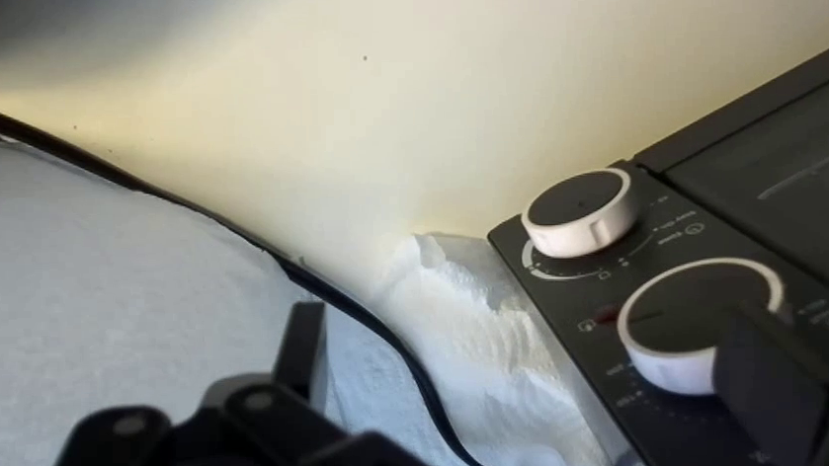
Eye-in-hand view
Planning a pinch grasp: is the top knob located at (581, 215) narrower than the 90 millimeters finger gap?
yes
